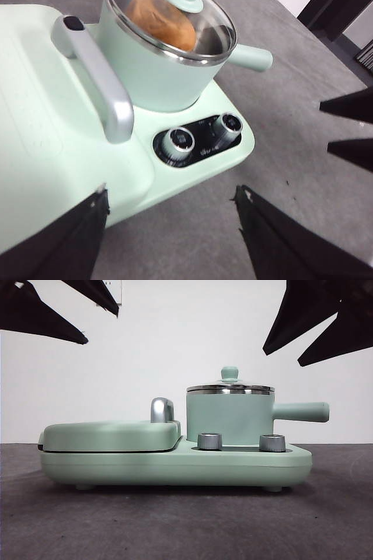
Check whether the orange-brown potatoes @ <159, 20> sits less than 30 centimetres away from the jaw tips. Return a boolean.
True
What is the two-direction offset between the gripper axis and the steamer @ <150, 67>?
Left by 2.5 centimetres, then up by 2.2 centimetres.
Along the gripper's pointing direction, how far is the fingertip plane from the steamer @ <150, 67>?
19.3 centimetres.
